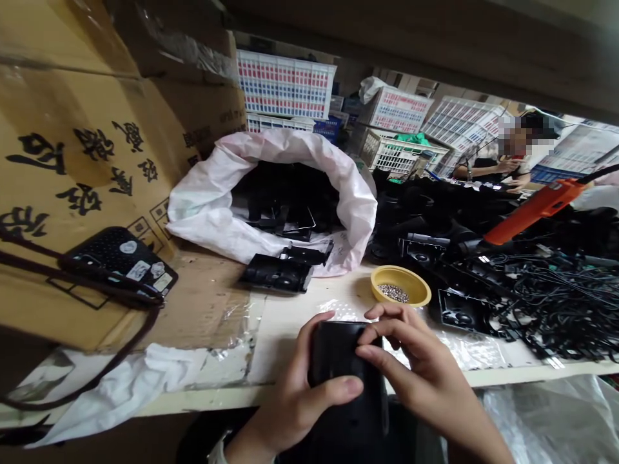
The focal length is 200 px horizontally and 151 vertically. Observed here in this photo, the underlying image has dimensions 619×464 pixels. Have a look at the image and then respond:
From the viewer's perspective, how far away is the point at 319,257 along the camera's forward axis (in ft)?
1.414

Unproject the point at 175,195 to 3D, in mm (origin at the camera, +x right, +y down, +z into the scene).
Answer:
(-221, -80, 366)

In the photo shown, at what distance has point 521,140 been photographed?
101.3 centimetres

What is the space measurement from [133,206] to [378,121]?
97.12 inches

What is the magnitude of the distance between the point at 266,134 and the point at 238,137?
4.5 cm

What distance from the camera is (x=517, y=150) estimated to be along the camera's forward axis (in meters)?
1.018

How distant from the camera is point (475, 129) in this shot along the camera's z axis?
1.455 m

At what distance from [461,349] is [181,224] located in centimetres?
53.2

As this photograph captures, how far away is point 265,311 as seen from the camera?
1.099ft

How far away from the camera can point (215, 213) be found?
0.385 meters

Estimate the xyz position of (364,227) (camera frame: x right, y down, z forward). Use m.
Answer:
(0.107, -0.011, 0.383)

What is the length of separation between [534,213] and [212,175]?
1.702 feet

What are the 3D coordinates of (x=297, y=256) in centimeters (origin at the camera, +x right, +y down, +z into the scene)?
(-2.3, 7.0, 43.9)

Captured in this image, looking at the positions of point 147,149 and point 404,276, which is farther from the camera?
point 404,276

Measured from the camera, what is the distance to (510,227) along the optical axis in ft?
1.041

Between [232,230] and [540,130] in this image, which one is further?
[540,130]

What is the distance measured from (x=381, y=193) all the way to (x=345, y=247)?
29.0 centimetres

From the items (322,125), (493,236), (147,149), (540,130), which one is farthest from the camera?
(322,125)

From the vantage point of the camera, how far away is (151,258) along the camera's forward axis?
1.018 feet

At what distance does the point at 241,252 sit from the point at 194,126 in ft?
1.109

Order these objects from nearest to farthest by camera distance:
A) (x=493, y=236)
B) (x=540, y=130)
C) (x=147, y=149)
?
1. (x=147, y=149)
2. (x=493, y=236)
3. (x=540, y=130)

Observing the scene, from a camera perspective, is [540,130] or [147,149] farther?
[540,130]

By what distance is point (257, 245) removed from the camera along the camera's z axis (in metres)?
0.399
